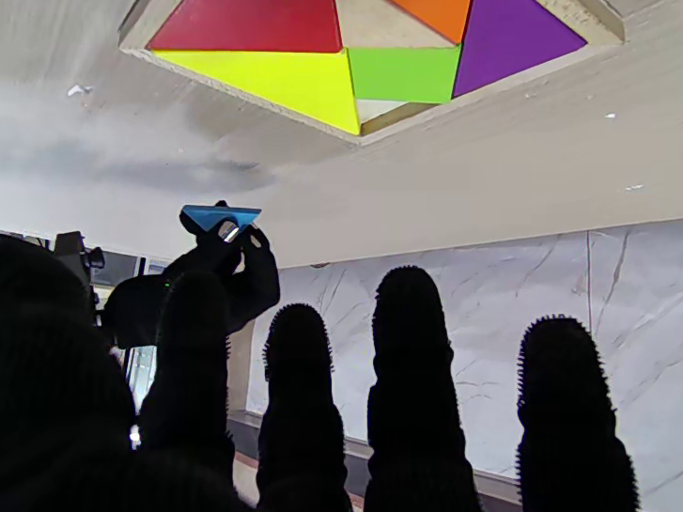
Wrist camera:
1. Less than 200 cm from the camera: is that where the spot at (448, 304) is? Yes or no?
Yes.
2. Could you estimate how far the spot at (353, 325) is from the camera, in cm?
~83.4 cm.
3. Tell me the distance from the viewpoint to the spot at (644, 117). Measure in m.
~0.297 m.
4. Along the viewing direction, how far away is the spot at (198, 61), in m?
~0.245 m.
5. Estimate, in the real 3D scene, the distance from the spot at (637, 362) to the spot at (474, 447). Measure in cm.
~21.7 cm.
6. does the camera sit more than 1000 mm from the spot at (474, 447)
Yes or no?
No.
